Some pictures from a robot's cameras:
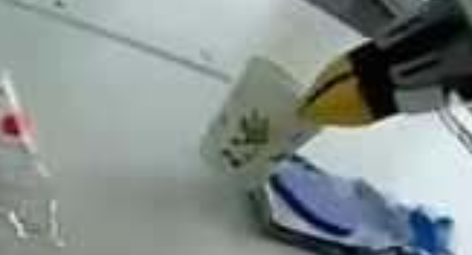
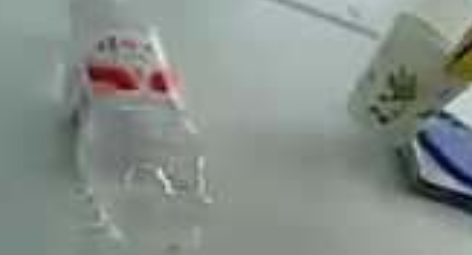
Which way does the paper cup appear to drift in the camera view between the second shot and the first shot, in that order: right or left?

left

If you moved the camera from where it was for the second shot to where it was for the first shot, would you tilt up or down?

up

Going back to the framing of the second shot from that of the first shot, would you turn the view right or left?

left

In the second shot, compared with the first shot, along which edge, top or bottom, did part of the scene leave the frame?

top

